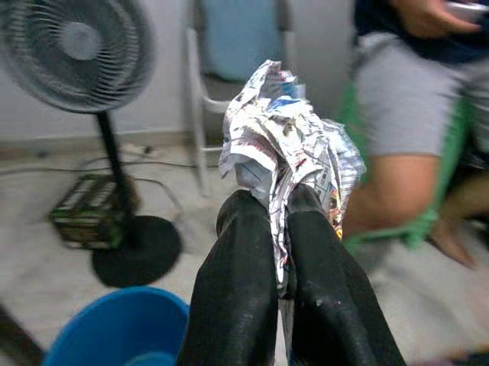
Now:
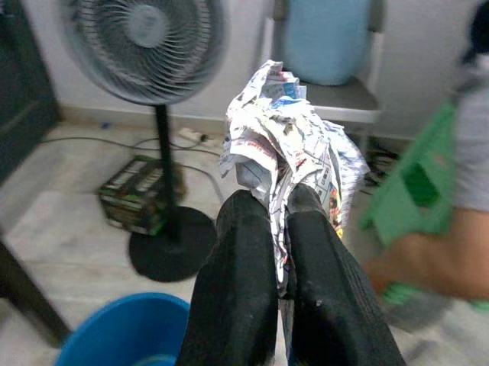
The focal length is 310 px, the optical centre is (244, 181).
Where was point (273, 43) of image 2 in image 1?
[198, 51]
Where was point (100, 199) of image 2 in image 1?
[53, 223]
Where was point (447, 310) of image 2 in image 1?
[388, 254]
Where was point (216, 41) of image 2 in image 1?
[146, 48]
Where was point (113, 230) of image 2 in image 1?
[72, 252]
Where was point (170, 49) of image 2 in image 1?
[104, 59]
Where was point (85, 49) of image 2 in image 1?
[22, 69]
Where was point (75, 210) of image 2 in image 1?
[26, 241]
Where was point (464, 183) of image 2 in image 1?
[370, 137]
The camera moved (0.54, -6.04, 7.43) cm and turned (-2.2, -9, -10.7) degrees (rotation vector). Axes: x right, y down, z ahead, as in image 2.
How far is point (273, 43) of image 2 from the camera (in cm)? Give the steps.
Match in image 1: (198, 51)
Lens distortion: small
With the camera's turn undone = (198, 51) rotated by (2.2, 9, 10.7) degrees = (273, 36)
Parallax in y = 36 - 43 = -7 px, too small to triangulate
Estimated depth ≈ 112.1 cm
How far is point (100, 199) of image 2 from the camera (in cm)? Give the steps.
Match in image 1: (53, 223)
Lens distortion: small
With the camera's turn undone = (53, 223) rotated by (2.2, 9, 10.7) degrees = (112, 179)
Parallax in y = 179 - 199 = -20 px
Pixels from centre = 179 - 181 = -2 px
Depth = (focal length * move down - pixels from centre * move ahead) / parallax = (310 * (-6.04) - (-2) * 7.43) / (-20) = (-1872.4 - (-14.86)) / (-20) = -1857.54 / (-20) = 92.9 cm
